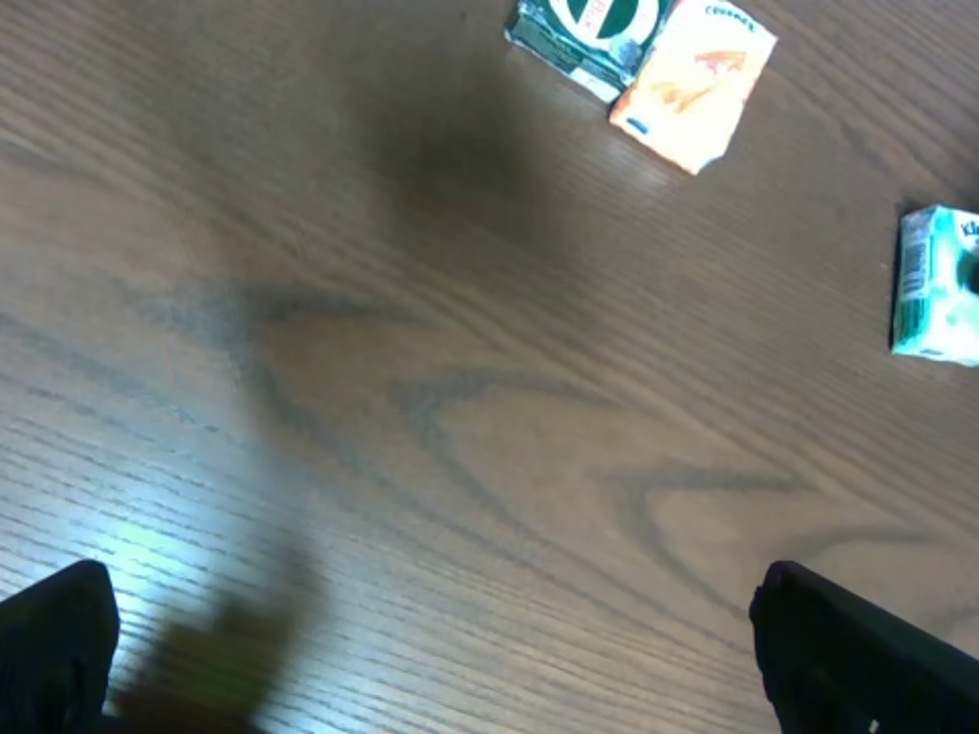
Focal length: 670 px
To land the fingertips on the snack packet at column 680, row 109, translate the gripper 0.11 metres to the right, 0.05 metres up and 0.25 metres forward.
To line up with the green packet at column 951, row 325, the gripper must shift right.
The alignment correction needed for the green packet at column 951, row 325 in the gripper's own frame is 0.27 metres to the right and 0.05 metres down.
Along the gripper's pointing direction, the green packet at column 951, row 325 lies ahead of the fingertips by 0.24 metres.
